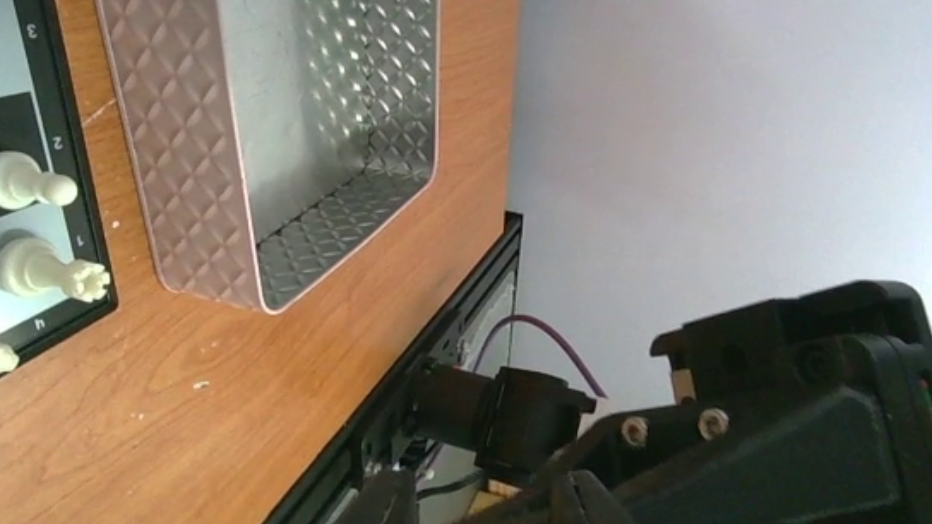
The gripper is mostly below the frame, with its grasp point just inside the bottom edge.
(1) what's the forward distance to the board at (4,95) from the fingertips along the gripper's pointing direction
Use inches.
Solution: 4.3 in
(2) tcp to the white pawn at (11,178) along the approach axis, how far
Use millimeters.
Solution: 98 mm
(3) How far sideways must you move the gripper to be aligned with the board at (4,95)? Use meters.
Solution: left by 0.130 m
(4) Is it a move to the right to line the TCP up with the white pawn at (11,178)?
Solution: no
